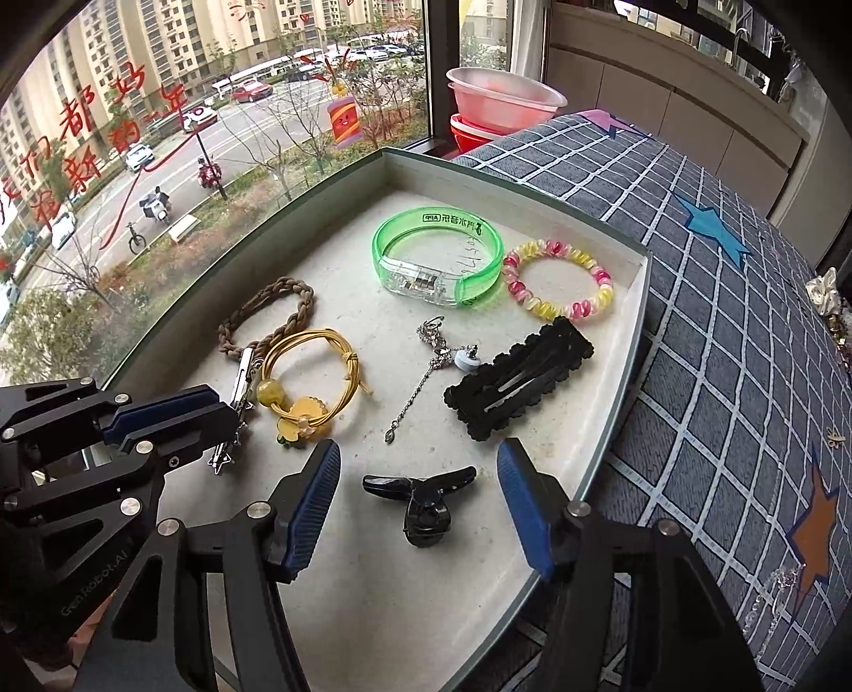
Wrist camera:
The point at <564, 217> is 26mm above the table.
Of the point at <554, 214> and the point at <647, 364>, the point at <647, 364> is lower.
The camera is 139mm above the table.
